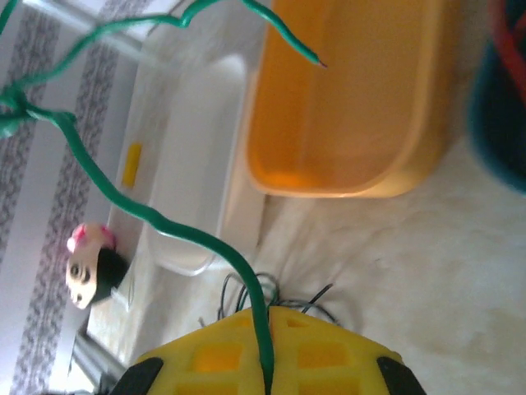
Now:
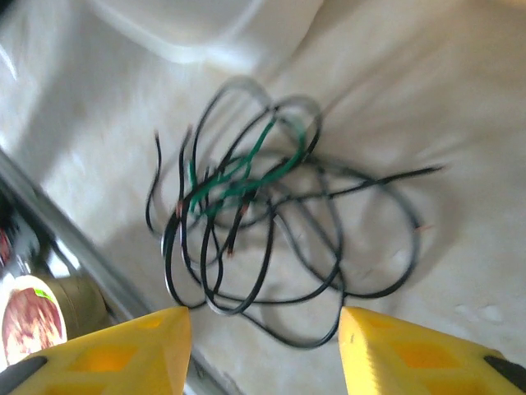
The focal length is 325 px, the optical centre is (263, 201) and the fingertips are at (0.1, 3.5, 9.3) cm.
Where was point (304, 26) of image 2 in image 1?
[255, 235]
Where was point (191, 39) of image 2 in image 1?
[208, 259]
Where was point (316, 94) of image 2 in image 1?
[272, 268]
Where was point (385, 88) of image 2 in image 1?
[301, 252]
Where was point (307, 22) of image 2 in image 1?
[256, 232]
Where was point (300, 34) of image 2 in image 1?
[255, 239]
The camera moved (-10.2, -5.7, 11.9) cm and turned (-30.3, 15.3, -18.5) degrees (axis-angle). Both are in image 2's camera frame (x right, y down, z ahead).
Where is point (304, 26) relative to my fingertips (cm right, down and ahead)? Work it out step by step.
In image 1: (255, 235)
Lens distortion: small
With the camera's turn undone = (255, 235) rotated by (30.3, -15.3, 18.5) degrees = (179, 32)
Disparity in x = 179 − 304 = -125 px
Pixels from centre = 179 − 263 = -84 px
Depth = (focal length × move right − pixels from centre × move ahead) / disparity = (325 × (-10.2) − (-84) × 11.9) / (-125) = (-3315 − (-999.6)) / (-125) = -2315.4 / (-125) = 18.5 cm
Right of the camera = (x − centre x) × depth / focal length = (304 − 263) × 18.5 / 325 = 2.3 cm
Down from the camera = (y − centre y) × depth / focal length = (26 − 201) × 18.5 / 325 = -10.0 cm
Offset = (right, down, depth) − fingertips = (2.3, -10.0, 18.5) − (0.1, 3.5, 9.3) = (2.2, -13.5, 9.2) cm
Would closing now pinch that exact spot? no
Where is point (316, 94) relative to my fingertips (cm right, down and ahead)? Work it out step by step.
In image 1: (272, 268)
Lens distortion: small
With the camera's turn undone = (272, 268) rotated by (30.3, -15.3, 18.5) degrees = (188, 77)
Disparity in x = 188 − 316 = -128 px
Pixels from centre = 188 − 263 = -75 px
Depth = (focal length × move right − pixels from centre × move ahead) / disparity = (325 × (-10.2) − (-75) × 11.9) / (-128) = (-3315 − (-892.5)) / (-128) = -2422.5 / (-128) = 18.9 cm
Right of the camera = (x − centre x) × depth / focal length = (316 − 263) × 18.9 / 325 = 3.1 cm
Down from the camera = (y − centre y) × depth / focal length = (94 − 201) × 18.9 / 325 = -6.2 cm
Offset = (right, down, depth) − fingertips = (3.1, -6.2, 18.9) − (0.1, 3.5, 9.3) = (3.0, -9.7, 9.6) cm
Would closing now pinch that exact spot? no
